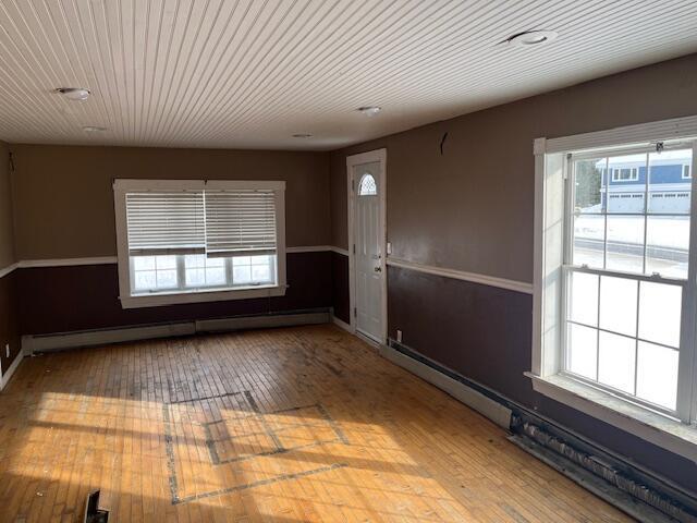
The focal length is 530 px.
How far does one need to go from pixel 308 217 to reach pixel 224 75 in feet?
14.6

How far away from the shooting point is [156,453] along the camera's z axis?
11.9 ft

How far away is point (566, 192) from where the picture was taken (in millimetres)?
3545

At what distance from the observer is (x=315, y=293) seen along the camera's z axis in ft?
24.7

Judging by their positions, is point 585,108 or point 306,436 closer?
point 585,108

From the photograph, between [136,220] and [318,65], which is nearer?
[318,65]

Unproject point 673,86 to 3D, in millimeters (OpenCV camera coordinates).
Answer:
(1678, -902, 2725)

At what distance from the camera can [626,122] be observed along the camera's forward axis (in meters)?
2.98

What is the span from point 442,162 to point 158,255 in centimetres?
387

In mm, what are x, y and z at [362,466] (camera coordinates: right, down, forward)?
(89, 1335, 3434)

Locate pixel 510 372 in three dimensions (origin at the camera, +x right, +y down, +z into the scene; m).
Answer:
(1.23, 0.84, 4.01)

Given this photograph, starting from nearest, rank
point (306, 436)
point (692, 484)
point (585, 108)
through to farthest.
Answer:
point (692, 484)
point (585, 108)
point (306, 436)

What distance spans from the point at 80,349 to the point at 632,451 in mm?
5852

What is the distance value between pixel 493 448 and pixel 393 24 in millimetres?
2812

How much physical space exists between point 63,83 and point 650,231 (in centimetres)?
350

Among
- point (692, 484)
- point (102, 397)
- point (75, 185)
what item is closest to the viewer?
point (692, 484)

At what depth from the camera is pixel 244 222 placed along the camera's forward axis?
23.2 feet

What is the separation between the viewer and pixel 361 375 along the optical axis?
17.1 feet

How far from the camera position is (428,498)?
10.0 ft

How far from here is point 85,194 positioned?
6312 millimetres

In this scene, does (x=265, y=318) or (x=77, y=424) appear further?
(x=265, y=318)

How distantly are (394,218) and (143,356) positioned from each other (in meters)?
3.23

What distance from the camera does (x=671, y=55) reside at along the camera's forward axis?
2641 millimetres
